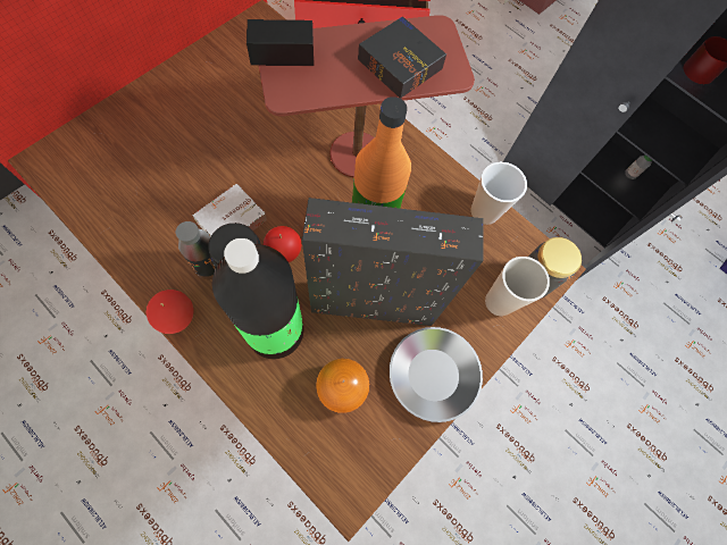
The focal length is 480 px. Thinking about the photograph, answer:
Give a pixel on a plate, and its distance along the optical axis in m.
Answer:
(435,374), 0.732 m

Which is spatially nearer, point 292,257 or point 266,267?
point 266,267

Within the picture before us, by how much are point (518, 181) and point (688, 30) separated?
778 millimetres

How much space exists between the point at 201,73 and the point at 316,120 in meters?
0.242

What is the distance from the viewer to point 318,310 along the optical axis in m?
0.742

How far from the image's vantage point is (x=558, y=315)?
1.751 meters

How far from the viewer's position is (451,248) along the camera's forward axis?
19.96 inches

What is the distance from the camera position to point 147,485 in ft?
4.812

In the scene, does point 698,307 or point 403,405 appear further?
point 698,307

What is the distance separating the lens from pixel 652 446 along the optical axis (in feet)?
5.271

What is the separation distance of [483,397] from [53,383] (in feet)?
4.648

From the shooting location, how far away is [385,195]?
0.647 m

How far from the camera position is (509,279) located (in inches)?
29.68

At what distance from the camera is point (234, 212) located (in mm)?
781

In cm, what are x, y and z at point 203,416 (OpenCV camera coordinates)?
(-51.7, 46.5, 154.8)

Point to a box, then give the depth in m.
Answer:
(387, 260), 0.529 m

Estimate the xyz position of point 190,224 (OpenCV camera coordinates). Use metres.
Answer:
(-0.238, -0.066, 0.656)

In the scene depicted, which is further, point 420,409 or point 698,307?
point 698,307

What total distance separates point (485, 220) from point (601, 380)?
3.800ft

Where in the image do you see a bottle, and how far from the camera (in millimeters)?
(195,249), 670 millimeters
